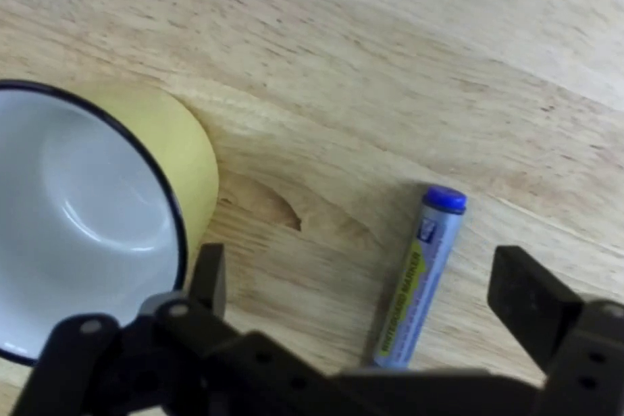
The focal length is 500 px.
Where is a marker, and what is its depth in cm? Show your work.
Position in the image: (444, 200)
Edge pixels: (403, 273), (437, 284)
Apparent size = √((437 − 403)² + (284 − 273)²) = 36 px
Physical size ≈ 1.6 cm
Depth = focal length × physical size / apparent size = 500 × 1.6 / 36 = 22.2 cm
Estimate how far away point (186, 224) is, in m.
0.157
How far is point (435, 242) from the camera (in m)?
0.217
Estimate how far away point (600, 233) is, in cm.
22.2
